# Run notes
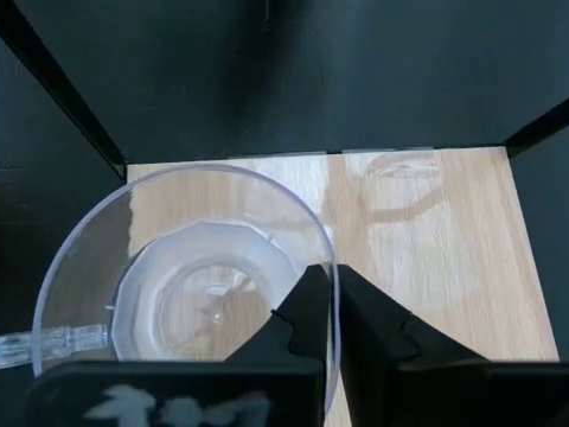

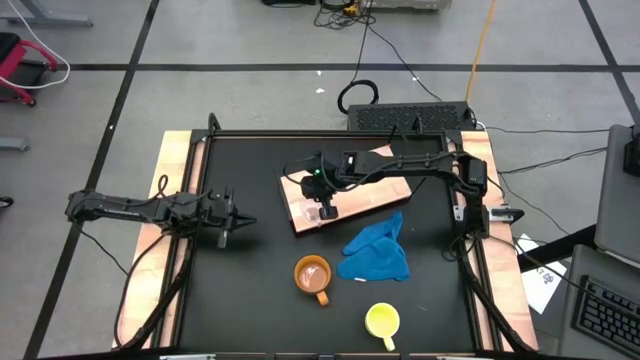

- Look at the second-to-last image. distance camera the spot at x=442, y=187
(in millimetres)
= 178
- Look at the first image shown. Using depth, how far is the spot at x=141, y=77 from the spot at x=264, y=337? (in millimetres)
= 193
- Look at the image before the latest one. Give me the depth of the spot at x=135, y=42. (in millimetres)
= 217
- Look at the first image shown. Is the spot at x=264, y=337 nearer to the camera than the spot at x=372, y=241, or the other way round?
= spot at x=264, y=337
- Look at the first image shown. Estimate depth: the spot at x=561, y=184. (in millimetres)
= 238
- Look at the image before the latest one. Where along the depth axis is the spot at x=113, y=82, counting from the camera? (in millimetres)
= 212
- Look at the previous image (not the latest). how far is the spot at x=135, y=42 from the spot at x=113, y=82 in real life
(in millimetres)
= 27
